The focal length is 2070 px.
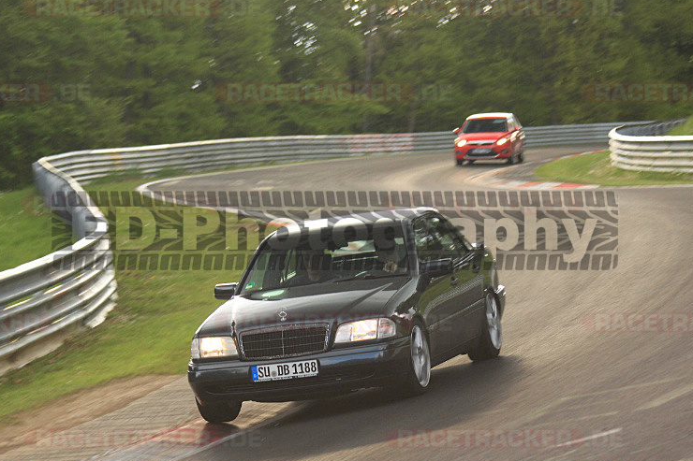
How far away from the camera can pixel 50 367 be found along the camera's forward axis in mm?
21547

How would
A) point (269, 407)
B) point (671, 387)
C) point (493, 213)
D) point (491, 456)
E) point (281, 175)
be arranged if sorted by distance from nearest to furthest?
point (491, 456) < point (671, 387) < point (269, 407) < point (493, 213) < point (281, 175)

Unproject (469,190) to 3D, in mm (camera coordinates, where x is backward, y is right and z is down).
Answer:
(-49266, 2926, -957)

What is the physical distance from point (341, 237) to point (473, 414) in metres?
3.49

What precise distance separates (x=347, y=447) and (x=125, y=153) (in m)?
49.7

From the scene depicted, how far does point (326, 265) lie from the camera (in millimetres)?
16906

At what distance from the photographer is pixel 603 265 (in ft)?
86.4

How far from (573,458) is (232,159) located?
2371 inches

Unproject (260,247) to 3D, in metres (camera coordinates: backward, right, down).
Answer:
(-17.73, -0.73, 0.14)

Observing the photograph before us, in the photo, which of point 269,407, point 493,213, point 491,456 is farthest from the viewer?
point 493,213

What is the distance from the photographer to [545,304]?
22.5 metres

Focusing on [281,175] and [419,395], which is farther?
[281,175]

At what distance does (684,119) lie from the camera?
79.1 metres

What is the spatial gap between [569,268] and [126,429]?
11756 mm

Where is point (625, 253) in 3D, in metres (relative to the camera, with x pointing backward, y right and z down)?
(-27.85, 3.74, 0.31)

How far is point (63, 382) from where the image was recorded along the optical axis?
65.7 ft

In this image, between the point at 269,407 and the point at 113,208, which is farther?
the point at 113,208

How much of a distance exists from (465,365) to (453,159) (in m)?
56.8

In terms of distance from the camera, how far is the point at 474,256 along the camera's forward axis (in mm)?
18819

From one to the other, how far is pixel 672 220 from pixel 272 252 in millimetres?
17089

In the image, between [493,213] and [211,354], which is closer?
[211,354]

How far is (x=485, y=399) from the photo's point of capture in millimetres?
14959

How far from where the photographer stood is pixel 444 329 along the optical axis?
54.6 feet
